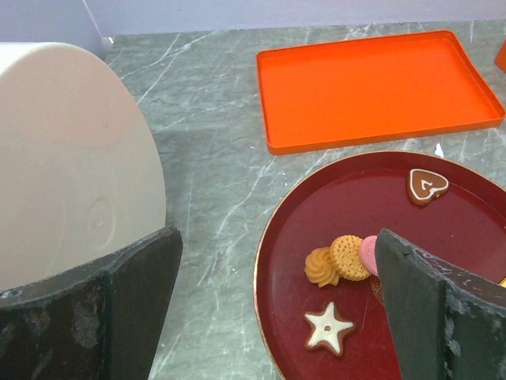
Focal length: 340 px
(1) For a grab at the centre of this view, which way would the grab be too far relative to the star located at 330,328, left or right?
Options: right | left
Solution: left
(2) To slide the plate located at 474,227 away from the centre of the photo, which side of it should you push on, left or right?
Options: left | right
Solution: left
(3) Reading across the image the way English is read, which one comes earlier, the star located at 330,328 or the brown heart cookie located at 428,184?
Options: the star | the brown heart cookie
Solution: the star
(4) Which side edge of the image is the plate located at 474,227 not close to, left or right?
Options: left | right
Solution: left
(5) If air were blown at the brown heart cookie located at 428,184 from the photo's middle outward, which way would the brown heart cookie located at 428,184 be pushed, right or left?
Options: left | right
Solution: right
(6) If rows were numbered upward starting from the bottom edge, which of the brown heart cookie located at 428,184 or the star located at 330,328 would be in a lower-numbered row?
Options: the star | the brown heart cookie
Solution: the star
